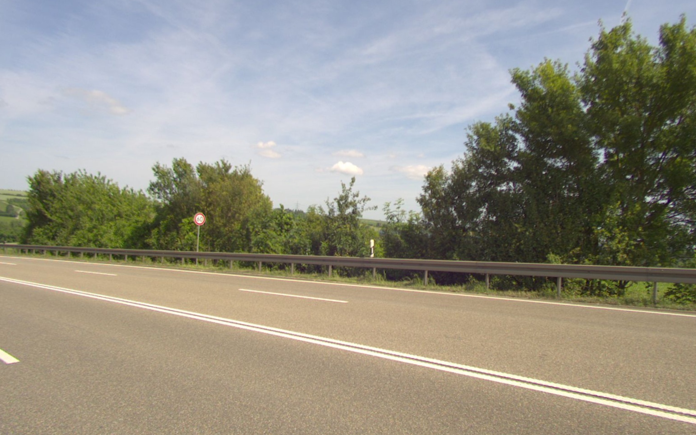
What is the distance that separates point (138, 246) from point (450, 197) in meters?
22.1

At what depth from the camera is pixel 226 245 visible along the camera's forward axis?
86.3ft

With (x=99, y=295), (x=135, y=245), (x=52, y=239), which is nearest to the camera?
(x=99, y=295)

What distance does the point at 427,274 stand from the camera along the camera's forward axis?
53.0 ft

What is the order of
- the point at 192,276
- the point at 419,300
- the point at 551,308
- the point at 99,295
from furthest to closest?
the point at 192,276, the point at 99,295, the point at 419,300, the point at 551,308

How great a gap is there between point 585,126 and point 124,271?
772 inches

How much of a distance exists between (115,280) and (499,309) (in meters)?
13.9

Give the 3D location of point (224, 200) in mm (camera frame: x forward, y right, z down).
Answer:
(25116, -6821, -933)

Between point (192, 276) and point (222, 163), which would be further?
point (222, 163)

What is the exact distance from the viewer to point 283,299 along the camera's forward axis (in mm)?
11011

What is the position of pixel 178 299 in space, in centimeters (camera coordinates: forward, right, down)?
(1124, -422, 198)

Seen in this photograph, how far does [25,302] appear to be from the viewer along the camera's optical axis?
10.6m

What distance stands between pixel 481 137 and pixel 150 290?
11300mm

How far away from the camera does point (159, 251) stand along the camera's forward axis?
2807 centimetres

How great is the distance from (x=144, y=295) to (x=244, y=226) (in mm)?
11965

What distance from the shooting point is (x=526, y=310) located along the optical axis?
30.1 feet

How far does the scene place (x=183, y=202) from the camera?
2813 centimetres

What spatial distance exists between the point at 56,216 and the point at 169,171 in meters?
18.8

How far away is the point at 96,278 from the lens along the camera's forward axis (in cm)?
1733

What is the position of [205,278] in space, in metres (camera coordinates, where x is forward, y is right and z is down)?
(17.44, -5.50, 2.30)

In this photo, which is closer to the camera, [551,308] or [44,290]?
[551,308]

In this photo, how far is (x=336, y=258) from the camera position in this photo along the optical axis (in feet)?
61.2

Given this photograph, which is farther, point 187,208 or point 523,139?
point 187,208
